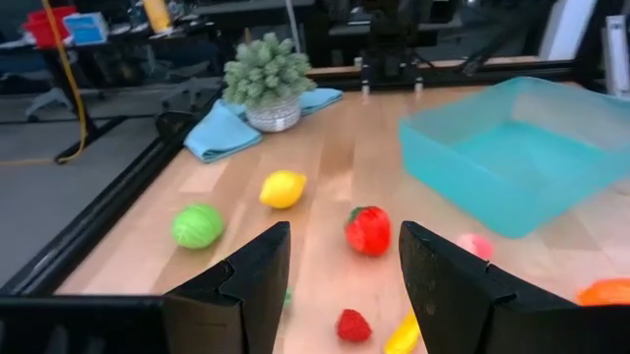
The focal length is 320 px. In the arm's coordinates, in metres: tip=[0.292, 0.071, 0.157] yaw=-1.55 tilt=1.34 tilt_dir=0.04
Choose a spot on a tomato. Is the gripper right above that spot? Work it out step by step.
Tomato: pixel (368, 230)
Spot straight below the gripper: below the image
Error right in the image ≈ 0.024 m
Error up in the image ≈ 0.144 m
Image right, in the arm's axes = (cos(yaw), sin(yaw)) = (cos(-1.55), sin(-1.55)) = (0.021, -1.000)
Image up, in the arm's axes = (-sin(yaw), cos(yaw)) = (1.000, 0.021)
Move = error right × image right + error up × image up = 0.024 × (0.021, -1.000) + 0.144 × (1.000, 0.021) = (0.145, -0.021) m
Goal = tip + move = (0.292, 0.071) + (0.145, -0.021) = (0.437, 0.050) m
Length of the move = √(0.145² + (-0.021)²) = 0.147 m
Lined up (within 0.02 m)? 0.147 ≥ 0.02, so no
